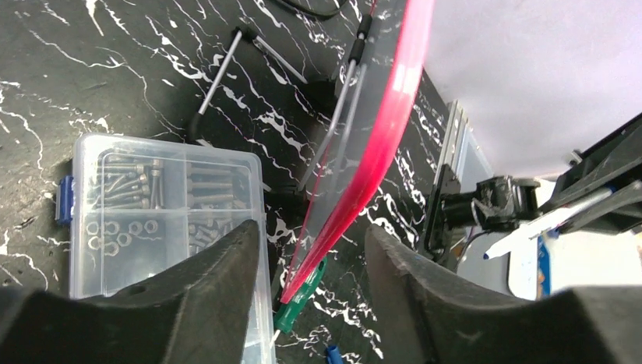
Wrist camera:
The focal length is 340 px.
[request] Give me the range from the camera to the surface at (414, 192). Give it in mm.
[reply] 564 millimeters
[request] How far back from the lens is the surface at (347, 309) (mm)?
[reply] 397 millimeters
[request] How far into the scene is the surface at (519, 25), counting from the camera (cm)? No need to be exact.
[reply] 61 centimeters
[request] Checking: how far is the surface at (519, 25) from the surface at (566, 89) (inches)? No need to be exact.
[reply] 7 inches
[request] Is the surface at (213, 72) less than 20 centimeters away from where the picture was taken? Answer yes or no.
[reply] no
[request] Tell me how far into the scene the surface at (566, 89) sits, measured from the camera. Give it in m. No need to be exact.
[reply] 0.66 meters
